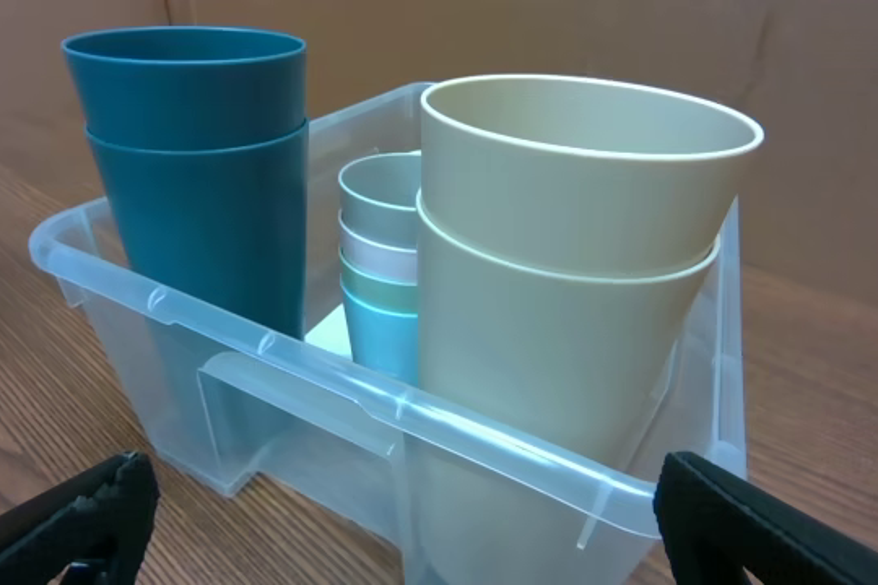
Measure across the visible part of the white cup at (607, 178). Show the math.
Actual size ≈ 8.0 cm
Edge pixels: (422, 157), (734, 194)
Apparent size = sqrt((734 - 422)^2 + (194 - 157)^2) = 314 px
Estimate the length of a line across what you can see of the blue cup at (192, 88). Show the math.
Actual size ≈ 8.0 cm
Edge pixels: (77, 88), (304, 88)
Apparent size = 304 - 77 = 227 px
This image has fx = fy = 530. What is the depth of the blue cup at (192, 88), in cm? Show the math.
Distance from the camera = focal length * actual size / apparent size = 530 * 8.0 / 227 = 18.7 cm
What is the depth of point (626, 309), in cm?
13.8
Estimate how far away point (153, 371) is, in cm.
23.5
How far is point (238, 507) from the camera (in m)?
0.267
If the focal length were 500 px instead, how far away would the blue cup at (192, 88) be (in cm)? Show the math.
Distance from the camera = focal length * actual size / apparent size = 500 * 8.0 / 227 = 17.6 cm
